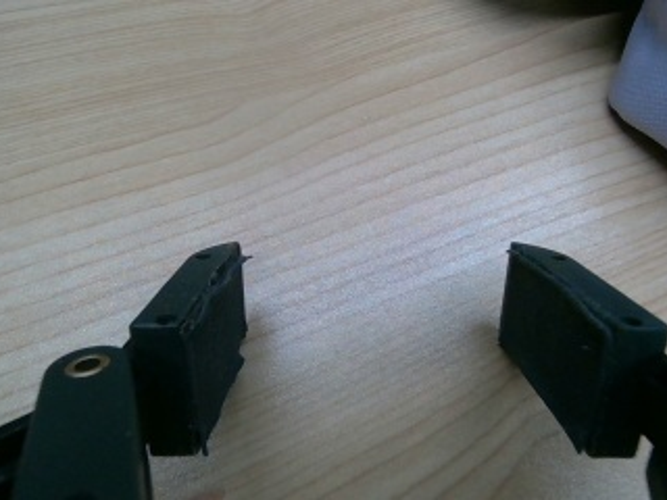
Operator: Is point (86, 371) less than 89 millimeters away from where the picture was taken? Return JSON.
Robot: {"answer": true}
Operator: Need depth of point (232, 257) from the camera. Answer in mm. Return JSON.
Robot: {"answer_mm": 87}
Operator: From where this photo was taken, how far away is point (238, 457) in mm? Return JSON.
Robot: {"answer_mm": 95}
